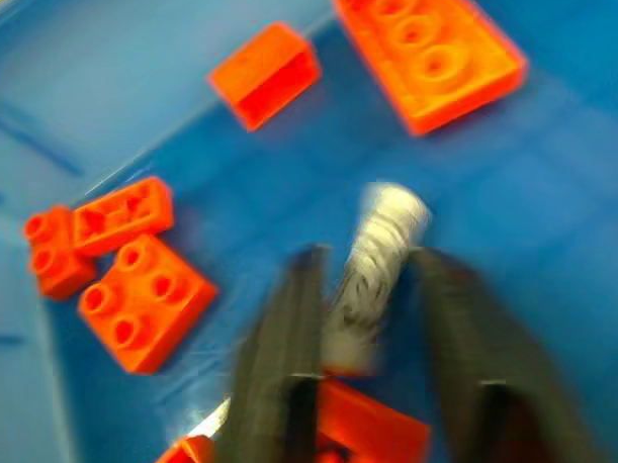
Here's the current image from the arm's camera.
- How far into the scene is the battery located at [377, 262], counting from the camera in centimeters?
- 10.1 cm
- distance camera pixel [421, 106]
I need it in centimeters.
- 11.8 cm
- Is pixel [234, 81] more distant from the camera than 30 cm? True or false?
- false
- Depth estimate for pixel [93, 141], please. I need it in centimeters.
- 15.5 cm
